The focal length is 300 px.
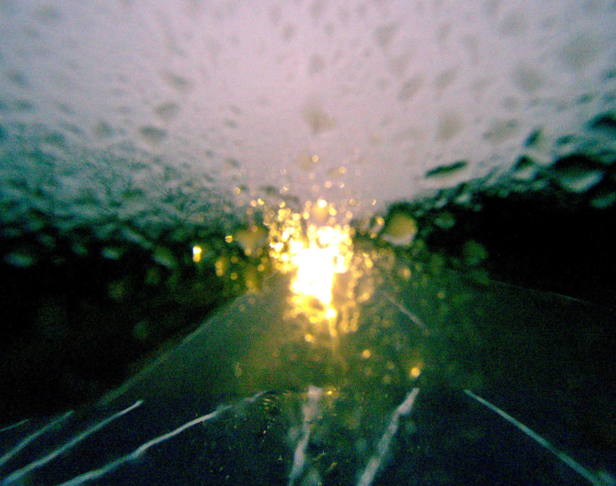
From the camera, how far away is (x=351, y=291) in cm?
895

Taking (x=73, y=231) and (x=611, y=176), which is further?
(x=73, y=231)

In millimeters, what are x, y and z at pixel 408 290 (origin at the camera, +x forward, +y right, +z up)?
(9004, 3091, -1461)

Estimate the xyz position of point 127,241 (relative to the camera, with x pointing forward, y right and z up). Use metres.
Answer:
(18.20, -10.86, 0.07)

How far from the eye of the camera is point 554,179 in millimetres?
13162

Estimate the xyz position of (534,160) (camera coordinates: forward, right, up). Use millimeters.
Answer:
(15663, 12325, 4488)

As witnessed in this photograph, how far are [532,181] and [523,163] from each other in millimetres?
2974

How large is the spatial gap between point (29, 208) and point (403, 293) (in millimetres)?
47996

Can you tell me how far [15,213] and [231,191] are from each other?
3850 centimetres

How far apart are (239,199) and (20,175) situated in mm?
39999

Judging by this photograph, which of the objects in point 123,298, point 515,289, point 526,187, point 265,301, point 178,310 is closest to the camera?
point 178,310

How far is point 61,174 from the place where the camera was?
138 feet

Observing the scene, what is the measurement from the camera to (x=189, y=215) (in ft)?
206

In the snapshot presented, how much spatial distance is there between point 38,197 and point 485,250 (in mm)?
49472

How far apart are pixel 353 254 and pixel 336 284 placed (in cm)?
1743

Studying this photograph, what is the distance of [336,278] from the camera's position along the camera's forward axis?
12.1 m

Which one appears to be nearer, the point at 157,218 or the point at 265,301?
the point at 265,301

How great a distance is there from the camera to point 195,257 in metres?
17.6

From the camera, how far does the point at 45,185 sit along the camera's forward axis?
3879 cm

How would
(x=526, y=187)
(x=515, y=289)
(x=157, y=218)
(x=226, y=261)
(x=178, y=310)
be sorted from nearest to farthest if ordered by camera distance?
(x=178, y=310) < (x=515, y=289) < (x=526, y=187) < (x=226, y=261) < (x=157, y=218)

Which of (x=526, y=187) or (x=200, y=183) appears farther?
(x=200, y=183)

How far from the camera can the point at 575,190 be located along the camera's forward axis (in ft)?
39.8

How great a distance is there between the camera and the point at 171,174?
6271cm
